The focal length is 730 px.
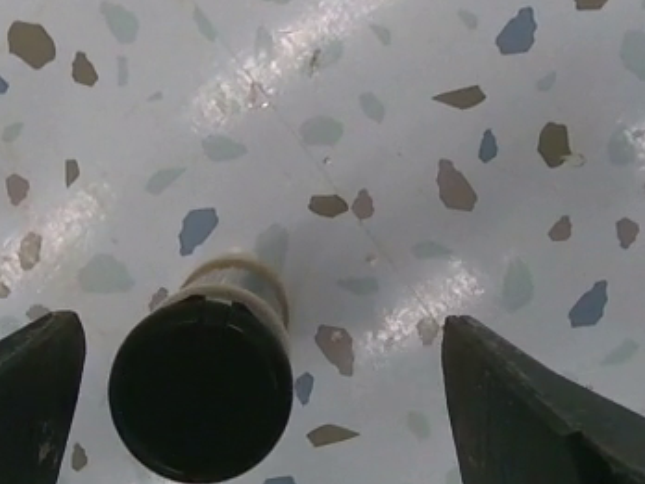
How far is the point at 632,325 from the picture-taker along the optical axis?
270 millimetres

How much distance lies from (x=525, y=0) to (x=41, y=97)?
0.580 ft

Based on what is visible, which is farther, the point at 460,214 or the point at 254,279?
the point at 460,214

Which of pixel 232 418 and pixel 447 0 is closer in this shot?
pixel 232 418

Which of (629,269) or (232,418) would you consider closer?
(232,418)

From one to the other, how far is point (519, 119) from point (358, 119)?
5.8 centimetres

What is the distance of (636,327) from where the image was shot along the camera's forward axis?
0.887 ft

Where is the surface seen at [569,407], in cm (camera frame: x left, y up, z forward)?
(-3.2, -2.2, 9.7)

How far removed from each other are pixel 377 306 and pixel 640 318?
0.320 feet

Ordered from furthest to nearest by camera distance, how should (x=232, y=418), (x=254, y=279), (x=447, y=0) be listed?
(x=447, y=0)
(x=254, y=279)
(x=232, y=418)

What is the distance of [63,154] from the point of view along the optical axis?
0.255 metres

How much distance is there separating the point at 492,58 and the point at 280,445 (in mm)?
160

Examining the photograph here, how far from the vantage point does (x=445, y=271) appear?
0.870 ft

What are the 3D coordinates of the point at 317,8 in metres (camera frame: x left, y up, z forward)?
(0.002, 0.083, 0.254)

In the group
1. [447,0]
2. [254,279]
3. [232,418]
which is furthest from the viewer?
[447,0]

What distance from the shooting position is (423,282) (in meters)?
0.265

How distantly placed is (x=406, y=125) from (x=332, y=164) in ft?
0.099

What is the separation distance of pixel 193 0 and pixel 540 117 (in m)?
0.131

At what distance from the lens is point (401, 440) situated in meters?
0.270

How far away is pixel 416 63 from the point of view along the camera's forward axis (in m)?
0.258

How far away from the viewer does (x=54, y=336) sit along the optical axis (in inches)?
5.02

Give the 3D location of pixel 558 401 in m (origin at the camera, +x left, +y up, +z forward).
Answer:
(-0.032, -0.021, 0.099)

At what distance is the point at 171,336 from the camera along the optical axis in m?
0.154
